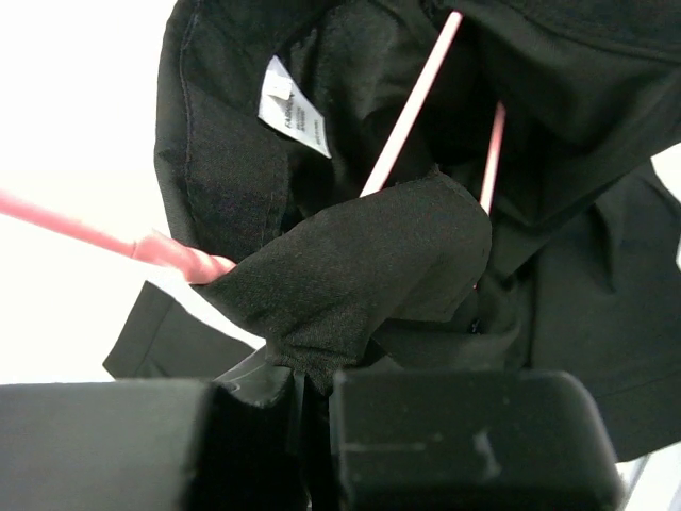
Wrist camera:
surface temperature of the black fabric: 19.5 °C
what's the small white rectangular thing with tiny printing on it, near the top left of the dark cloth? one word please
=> label
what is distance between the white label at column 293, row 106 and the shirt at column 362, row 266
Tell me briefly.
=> Close to 9.0 centimetres.
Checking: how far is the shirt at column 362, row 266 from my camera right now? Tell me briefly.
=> I'd estimate 8.4 centimetres.
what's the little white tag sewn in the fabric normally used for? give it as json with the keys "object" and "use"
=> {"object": "white tag", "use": "showing information about the garment, such as fabric or care details"}
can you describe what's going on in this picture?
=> a dark gripper at the bottom of the frame is holding a bunched-up piece of black fabric that looks like clothing. pinkish rods poke through and around the folds, and a small white tag shows on the inside. the background is bright white.
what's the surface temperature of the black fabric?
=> the black fabric's surface temperature is 19.5 °C.
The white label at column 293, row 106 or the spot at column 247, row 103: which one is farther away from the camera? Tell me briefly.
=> Probably the white label at column 293, row 106.
